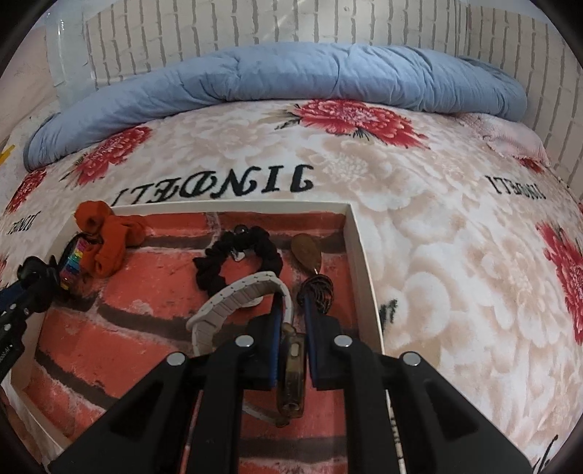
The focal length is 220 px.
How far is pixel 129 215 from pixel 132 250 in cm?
3.6

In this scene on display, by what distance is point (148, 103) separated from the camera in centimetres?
42.0

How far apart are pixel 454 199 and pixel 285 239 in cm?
21.7

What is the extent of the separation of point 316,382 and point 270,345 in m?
0.023

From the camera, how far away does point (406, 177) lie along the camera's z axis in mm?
239

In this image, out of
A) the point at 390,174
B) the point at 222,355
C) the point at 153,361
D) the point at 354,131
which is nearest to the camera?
the point at 222,355

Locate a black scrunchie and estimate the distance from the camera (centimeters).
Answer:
(240, 255), 17.7 centimeters

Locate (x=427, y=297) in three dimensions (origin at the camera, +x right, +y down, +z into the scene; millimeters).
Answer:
(108, 47, 153)

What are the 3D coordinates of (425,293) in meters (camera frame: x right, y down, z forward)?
(0.108, 0.044, 0.155)

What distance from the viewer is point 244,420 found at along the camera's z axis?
0.337 ft

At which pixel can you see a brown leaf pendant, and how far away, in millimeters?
(306,251), 180 millimeters

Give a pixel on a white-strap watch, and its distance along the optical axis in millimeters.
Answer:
(237, 295), 119 millimeters

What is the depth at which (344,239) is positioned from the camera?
191mm

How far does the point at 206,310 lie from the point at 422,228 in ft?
0.657

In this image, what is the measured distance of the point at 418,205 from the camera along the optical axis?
0.213m

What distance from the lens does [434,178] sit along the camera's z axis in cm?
25.2

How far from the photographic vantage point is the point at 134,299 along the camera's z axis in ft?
0.496

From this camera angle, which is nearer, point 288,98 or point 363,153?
point 363,153

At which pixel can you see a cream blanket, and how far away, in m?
(455,226), 0.192 m

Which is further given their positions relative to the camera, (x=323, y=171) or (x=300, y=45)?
(x=300, y=45)

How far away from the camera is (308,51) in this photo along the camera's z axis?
445 millimetres
